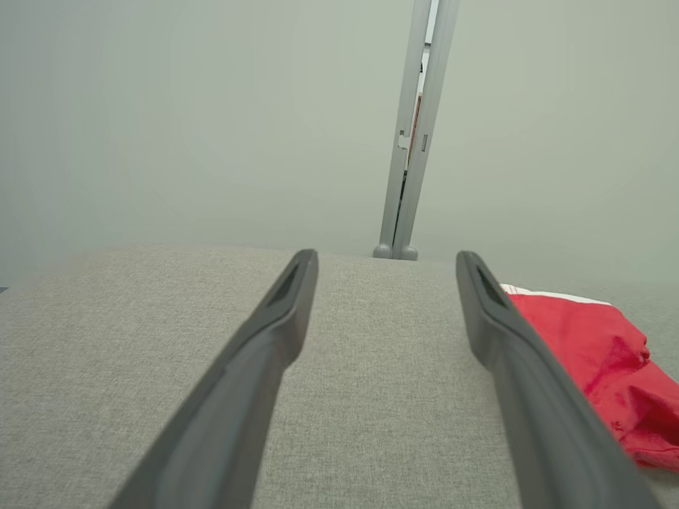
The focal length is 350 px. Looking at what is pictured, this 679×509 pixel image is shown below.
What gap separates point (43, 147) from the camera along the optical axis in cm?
71.5

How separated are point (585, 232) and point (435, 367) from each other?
76.7cm

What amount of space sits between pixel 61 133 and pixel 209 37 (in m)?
0.352

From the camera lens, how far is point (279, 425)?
24.4 centimetres

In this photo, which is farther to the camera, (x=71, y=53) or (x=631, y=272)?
(x=631, y=272)

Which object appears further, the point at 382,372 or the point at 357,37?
the point at 357,37

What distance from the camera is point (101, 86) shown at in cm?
66.4

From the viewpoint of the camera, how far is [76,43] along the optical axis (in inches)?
24.83

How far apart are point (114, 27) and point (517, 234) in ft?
3.056

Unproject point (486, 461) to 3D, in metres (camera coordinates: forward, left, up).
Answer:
(0.226, -0.099, -0.140)

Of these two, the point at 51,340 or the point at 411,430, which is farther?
the point at 51,340

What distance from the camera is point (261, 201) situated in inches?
30.42

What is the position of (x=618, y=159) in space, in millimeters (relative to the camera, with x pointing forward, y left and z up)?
(725, -651, 222)

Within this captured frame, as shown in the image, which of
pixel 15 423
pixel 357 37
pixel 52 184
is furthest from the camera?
pixel 52 184

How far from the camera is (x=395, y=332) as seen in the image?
0.332 metres

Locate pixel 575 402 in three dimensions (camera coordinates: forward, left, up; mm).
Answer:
(58, -43, -27)

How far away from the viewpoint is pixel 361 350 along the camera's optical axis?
0.309m

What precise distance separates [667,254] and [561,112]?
55.3 cm

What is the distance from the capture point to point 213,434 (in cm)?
5.9

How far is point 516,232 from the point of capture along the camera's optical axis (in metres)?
0.812

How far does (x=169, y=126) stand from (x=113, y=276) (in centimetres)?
41.7

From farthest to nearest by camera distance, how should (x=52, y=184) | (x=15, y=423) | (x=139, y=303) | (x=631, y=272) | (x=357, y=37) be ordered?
(x=631, y=272) > (x=52, y=184) > (x=357, y=37) > (x=139, y=303) > (x=15, y=423)

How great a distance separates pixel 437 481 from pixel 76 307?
1.153 ft
